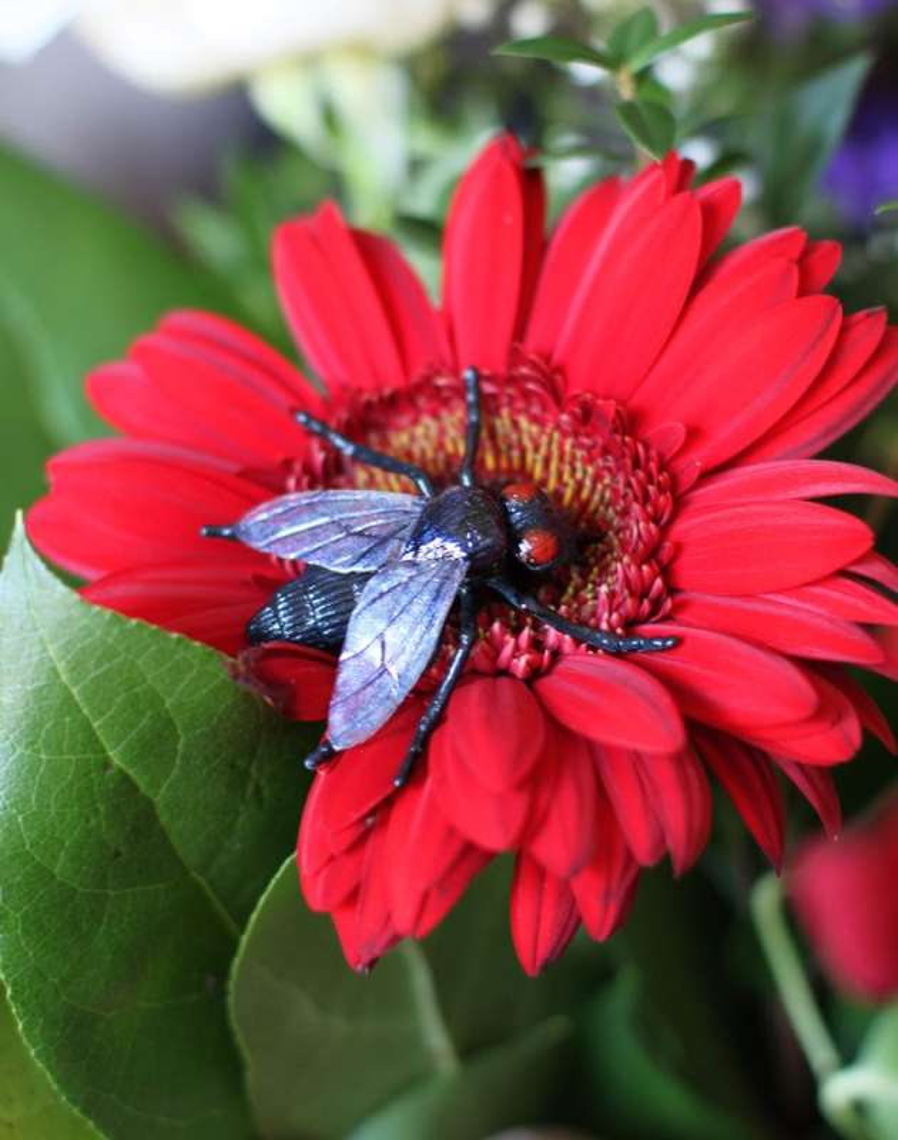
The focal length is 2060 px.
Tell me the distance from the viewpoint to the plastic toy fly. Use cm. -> 22.8
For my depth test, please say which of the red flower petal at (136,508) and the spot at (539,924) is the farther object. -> red flower petal at (136,508)
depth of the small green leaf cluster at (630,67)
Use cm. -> 26.6
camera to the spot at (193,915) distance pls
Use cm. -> 24.6
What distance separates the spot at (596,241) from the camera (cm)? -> 25.7
